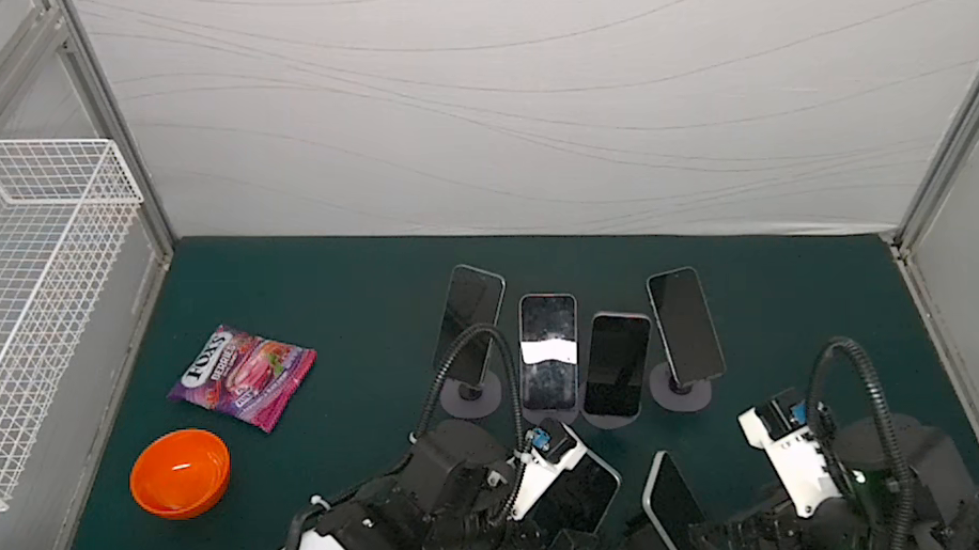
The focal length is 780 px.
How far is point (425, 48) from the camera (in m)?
0.99
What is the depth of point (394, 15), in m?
0.97
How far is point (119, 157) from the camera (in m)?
0.78
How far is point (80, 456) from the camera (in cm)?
104.3
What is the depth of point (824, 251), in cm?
124.5
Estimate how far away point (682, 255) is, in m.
1.25
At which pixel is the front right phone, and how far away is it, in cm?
(663, 487), 77.9 cm
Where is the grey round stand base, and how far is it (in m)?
(457, 397), 1.055 m
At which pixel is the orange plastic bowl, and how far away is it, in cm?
(183, 472), 95.1 cm
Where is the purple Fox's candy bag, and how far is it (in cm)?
(242, 377), 104.3 cm
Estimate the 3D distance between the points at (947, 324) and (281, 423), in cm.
99.4
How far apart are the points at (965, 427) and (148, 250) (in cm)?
122.1
